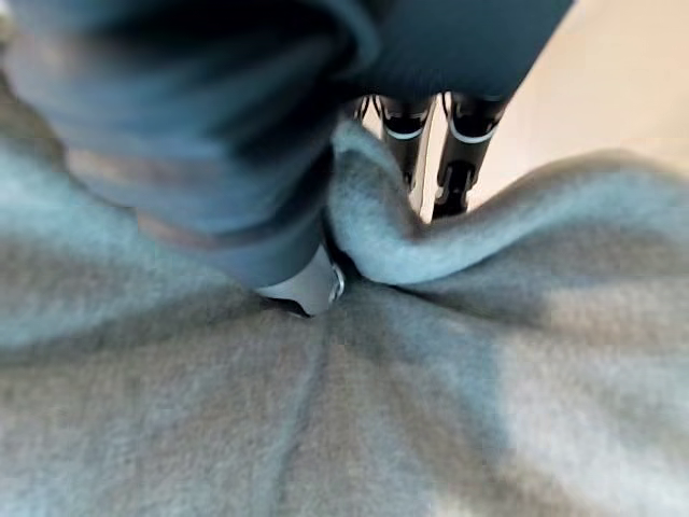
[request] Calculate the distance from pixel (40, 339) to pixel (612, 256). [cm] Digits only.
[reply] 13.5
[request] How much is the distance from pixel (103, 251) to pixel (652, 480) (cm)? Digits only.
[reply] 16.0
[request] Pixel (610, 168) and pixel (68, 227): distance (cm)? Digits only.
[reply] 12.4
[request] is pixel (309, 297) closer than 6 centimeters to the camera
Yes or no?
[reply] no
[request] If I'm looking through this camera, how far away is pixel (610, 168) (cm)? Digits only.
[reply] 8.2
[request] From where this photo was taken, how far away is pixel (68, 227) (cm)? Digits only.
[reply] 7.0
